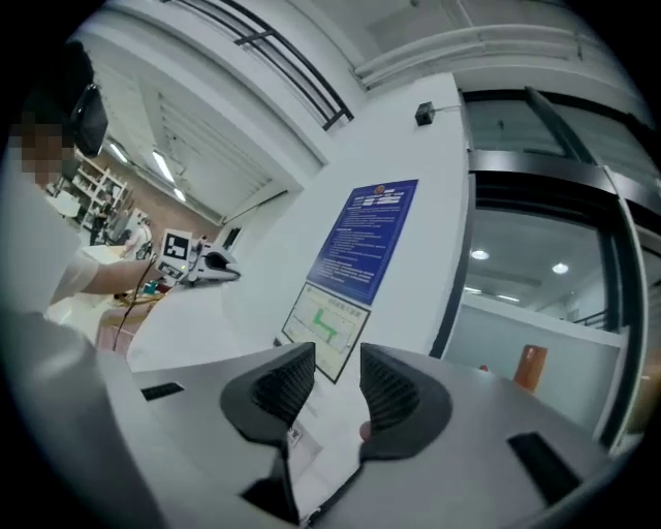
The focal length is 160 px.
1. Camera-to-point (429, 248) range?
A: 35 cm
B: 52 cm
A: 35 cm
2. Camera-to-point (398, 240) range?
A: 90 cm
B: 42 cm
B: 42 cm
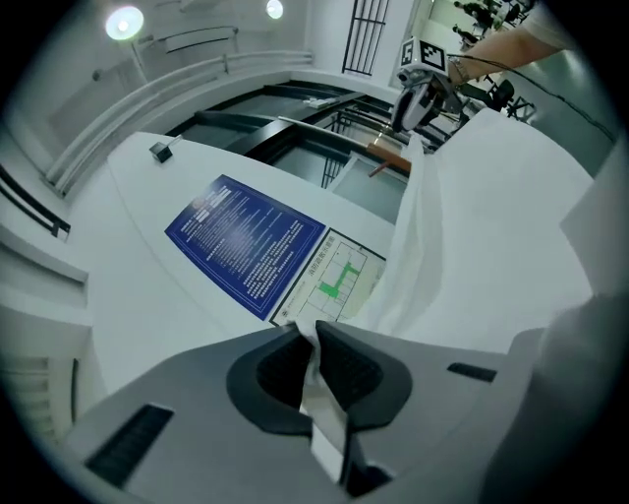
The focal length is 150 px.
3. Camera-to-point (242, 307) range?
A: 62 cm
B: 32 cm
B: 32 cm
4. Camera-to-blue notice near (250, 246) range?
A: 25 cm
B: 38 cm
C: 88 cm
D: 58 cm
B: 38 cm
